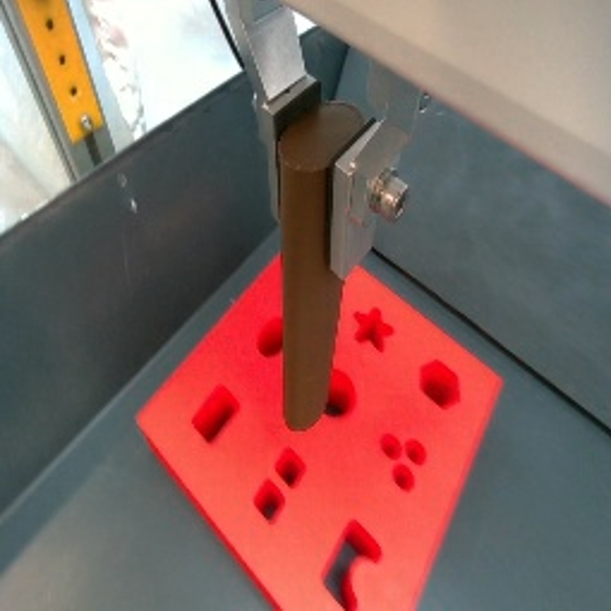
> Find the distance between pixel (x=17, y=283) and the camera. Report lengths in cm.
27.5 centimetres
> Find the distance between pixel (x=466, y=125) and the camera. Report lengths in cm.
41.6 centimetres
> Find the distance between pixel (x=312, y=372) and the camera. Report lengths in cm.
18.6 centimetres
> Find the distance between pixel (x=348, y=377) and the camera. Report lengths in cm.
33.5 centimetres
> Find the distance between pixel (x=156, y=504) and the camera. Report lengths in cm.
32.2 centimetres
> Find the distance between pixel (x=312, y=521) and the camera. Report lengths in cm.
27.6 centimetres
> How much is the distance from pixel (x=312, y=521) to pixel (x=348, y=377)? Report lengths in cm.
9.8 centimetres
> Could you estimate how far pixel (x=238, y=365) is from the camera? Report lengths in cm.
33.4 centimetres
